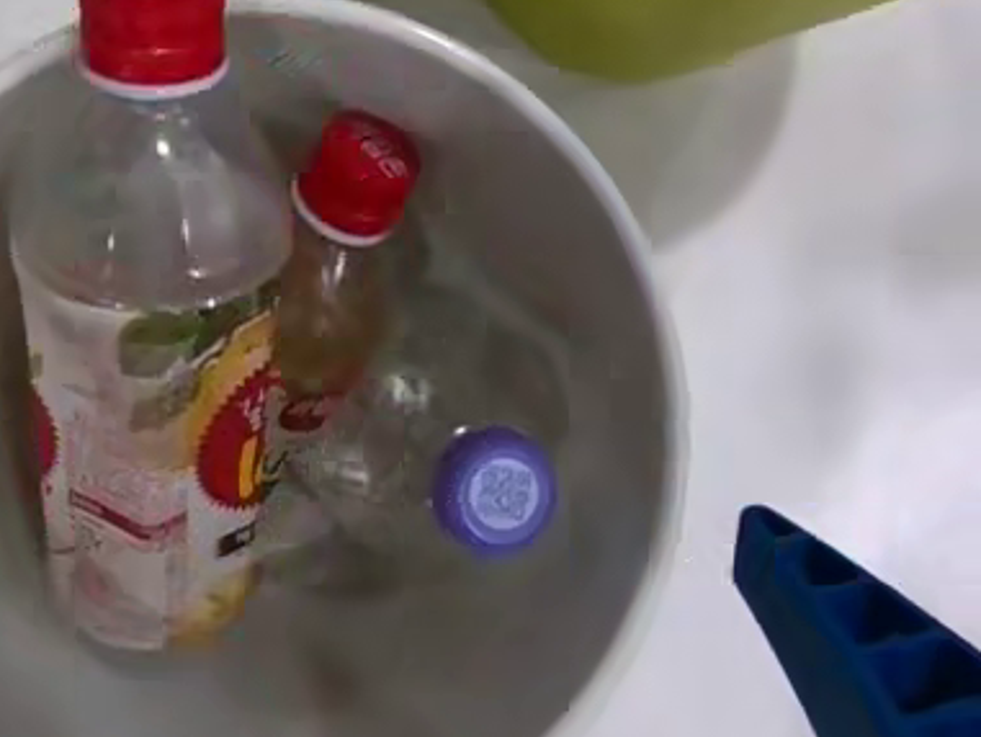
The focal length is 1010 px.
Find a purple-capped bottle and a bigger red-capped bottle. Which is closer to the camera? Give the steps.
Purple-capped bottle: pixel (454, 475), depth: about 25.8 cm
Bigger red-capped bottle: pixel (132, 307), depth: about 23.2 cm
Compare the depths: 23.2 < 25.8
Closer to the camera: bigger red-capped bottle
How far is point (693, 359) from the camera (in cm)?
49.1
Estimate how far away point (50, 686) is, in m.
0.276
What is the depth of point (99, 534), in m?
0.277
